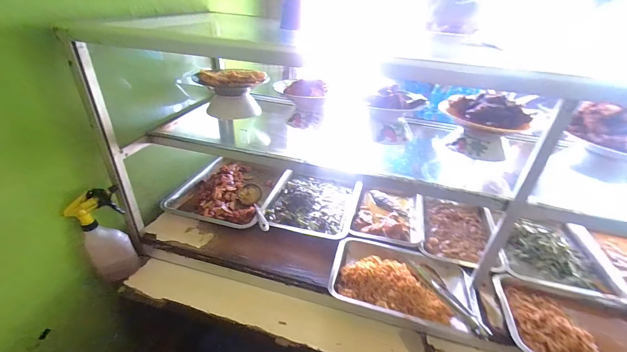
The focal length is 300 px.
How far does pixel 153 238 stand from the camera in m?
0.789

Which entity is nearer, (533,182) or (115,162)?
(533,182)

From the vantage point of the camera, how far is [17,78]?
1.835 feet

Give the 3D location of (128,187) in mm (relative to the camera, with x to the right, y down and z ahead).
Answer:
(-432, 26, 696)

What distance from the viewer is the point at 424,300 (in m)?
0.611

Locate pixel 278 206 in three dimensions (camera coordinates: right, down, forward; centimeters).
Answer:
(-10.2, 9.0, 88.0)

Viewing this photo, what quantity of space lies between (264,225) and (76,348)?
1.609 ft

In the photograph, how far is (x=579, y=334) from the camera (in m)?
0.556

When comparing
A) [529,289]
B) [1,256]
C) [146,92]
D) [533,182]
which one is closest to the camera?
[533,182]

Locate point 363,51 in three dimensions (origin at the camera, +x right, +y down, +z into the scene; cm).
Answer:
(19.3, -48.5, 116.0)

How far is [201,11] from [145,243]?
669mm

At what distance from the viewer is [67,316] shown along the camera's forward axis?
65.7 cm

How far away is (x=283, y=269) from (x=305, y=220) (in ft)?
0.537

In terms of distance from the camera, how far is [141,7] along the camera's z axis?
68.3cm

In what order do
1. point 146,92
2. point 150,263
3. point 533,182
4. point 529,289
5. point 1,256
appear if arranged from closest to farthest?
point 533,182 < point 1,256 < point 529,289 < point 150,263 < point 146,92

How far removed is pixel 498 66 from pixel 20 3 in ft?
3.481

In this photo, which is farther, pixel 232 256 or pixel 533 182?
pixel 232 256

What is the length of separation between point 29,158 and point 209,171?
1.518 ft

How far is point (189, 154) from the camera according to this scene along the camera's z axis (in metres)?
0.998

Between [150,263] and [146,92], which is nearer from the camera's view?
[150,263]

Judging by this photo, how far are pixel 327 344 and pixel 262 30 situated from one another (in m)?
0.985

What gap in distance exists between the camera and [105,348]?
27.65 inches

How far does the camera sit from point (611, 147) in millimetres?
632
